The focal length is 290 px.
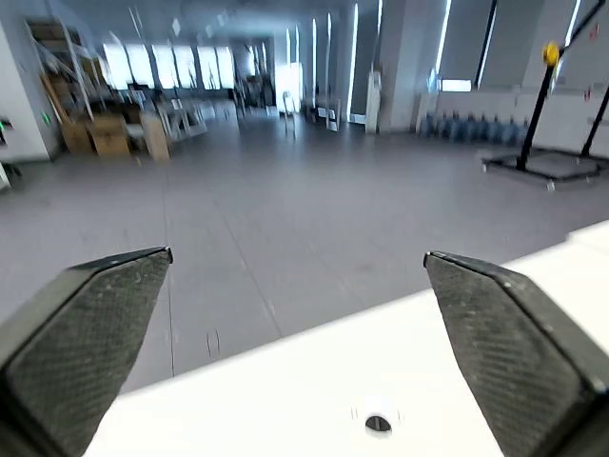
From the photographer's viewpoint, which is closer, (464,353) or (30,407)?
(30,407)

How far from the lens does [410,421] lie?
324 mm

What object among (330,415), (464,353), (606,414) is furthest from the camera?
(330,415)

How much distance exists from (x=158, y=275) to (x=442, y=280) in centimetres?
8.7

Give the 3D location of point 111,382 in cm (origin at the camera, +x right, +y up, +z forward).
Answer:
(-4.6, -3.3, 6.8)

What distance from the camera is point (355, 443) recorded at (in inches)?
12.00

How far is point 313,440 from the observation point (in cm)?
30.7

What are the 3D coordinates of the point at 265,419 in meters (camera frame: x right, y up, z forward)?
(-0.045, -0.199, 0.326)

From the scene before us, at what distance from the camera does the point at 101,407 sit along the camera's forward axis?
6.5 cm

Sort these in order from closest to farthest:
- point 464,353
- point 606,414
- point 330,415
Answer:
1. point 606,414
2. point 464,353
3. point 330,415

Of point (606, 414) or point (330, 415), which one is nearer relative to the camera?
point (606, 414)

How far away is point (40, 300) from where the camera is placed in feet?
0.18

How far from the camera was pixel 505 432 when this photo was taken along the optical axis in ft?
0.20

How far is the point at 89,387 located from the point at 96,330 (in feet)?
0.04

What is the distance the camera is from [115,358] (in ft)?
0.23

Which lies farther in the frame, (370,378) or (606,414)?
(370,378)

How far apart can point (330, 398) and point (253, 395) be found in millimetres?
93

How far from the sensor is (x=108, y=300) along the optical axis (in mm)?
68

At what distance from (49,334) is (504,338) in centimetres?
8.9

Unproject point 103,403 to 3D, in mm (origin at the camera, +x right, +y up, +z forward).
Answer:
(-46, -36, 65)

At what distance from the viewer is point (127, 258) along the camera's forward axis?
7.7 centimetres

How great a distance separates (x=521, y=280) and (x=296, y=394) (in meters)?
0.34
